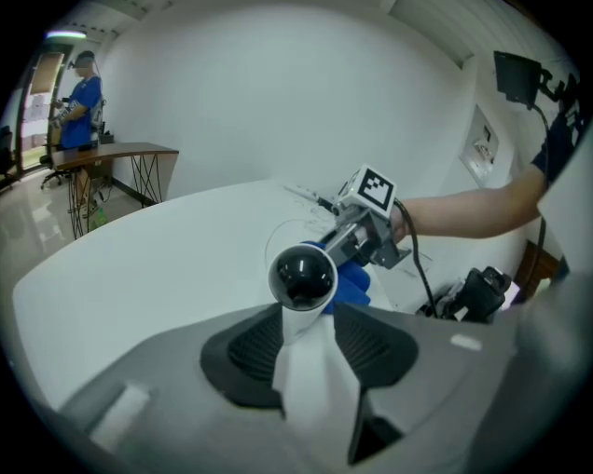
### What is the depth value of pixel x=310, y=112, in millimeters?
729 mm

### Taking depth into account, what's the distance between pixel x=229, y=149 and pixel x=267, y=181, in millimeters?
431 mm

### Which one is closer to the lens, pixel x=266, y=336 or pixel x=267, y=181, in this image?
pixel x=266, y=336

### Pixel x=384, y=117 and pixel x=350, y=220: distance, in millimeters?
1006 mm

### How much further from the camera does pixel x=229, y=149 appear to be than pixel x=213, y=224, in millimeters?
622 mm

### Which has the larger distance to the camera, pixel x=384, y=117 or pixel x=350, y=220?
pixel x=384, y=117

